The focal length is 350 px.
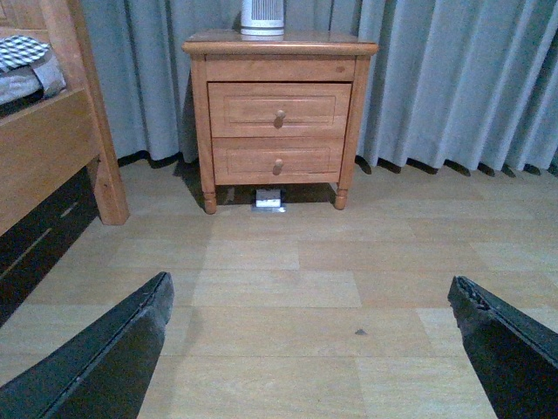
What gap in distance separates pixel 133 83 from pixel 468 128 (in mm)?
1192

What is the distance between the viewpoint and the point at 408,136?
1236 mm

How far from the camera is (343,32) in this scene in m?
1.059

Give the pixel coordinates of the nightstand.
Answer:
[301,39]

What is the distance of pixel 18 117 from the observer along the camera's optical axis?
1.984 ft

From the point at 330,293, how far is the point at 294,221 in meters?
0.318

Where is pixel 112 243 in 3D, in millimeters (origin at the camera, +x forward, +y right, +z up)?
(971, -465, -80)

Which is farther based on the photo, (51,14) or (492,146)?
(492,146)

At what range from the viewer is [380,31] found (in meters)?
1.069

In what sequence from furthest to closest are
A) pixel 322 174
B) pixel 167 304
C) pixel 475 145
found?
pixel 475 145 > pixel 322 174 > pixel 167 304

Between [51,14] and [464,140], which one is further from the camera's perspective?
[464,140]

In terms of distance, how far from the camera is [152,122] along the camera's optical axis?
3.859ft

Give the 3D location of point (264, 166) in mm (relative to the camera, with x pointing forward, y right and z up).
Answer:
(984, -40, 136)

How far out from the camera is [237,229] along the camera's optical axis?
104.1cm

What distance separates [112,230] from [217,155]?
39.0 centimetres

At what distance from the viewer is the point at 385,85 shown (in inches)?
44.81

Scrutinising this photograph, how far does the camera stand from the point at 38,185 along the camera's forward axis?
657 millimetres

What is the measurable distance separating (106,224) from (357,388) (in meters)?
0.830
